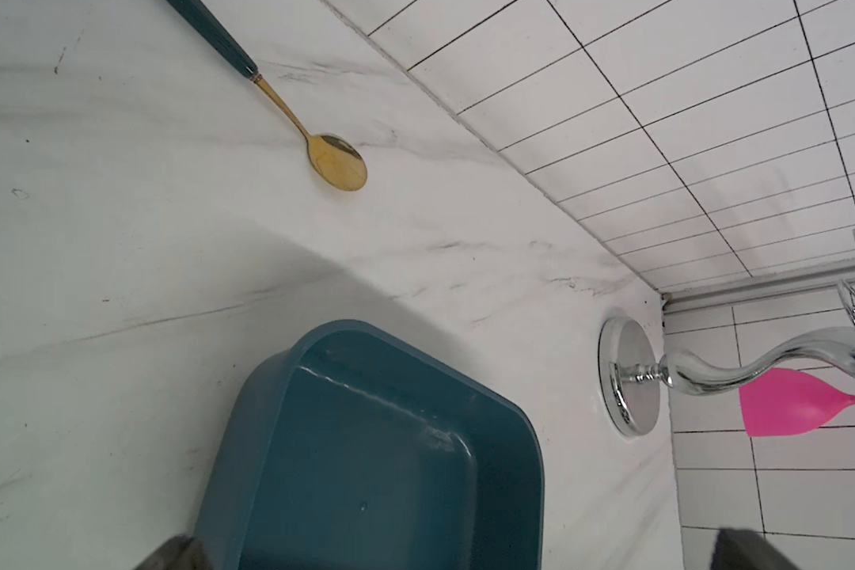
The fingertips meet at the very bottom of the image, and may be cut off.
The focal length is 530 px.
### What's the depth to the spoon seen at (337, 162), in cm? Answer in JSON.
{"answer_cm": 40.4}

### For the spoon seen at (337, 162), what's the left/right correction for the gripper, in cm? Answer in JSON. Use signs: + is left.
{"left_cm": 8.0}

